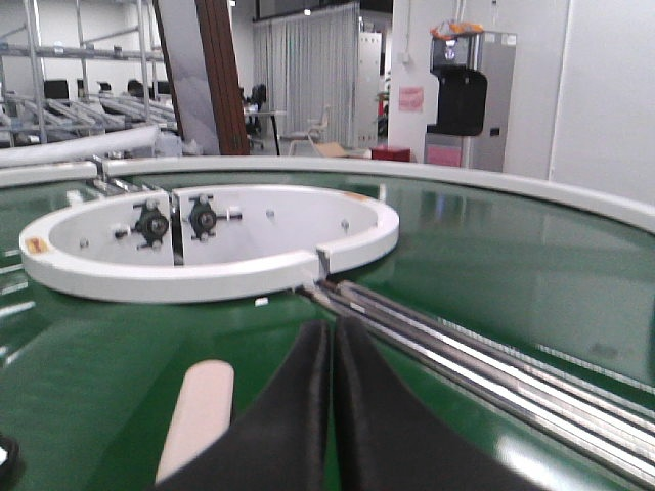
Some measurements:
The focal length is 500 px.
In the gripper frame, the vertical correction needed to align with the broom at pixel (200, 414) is 164 mm down.
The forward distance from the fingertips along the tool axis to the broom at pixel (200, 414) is 167 mm.
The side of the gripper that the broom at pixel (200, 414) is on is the left.
